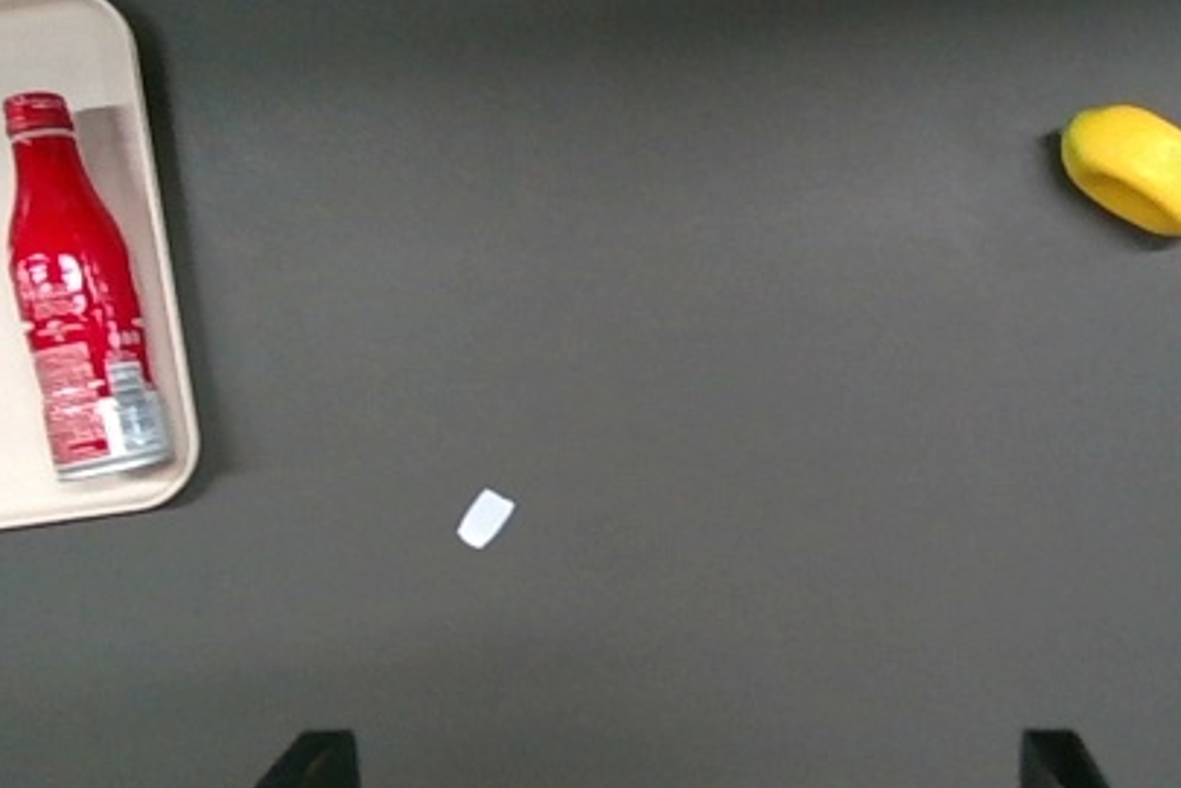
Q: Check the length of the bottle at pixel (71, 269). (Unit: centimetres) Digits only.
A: 19.3
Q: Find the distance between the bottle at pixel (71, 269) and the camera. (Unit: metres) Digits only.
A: 0.551
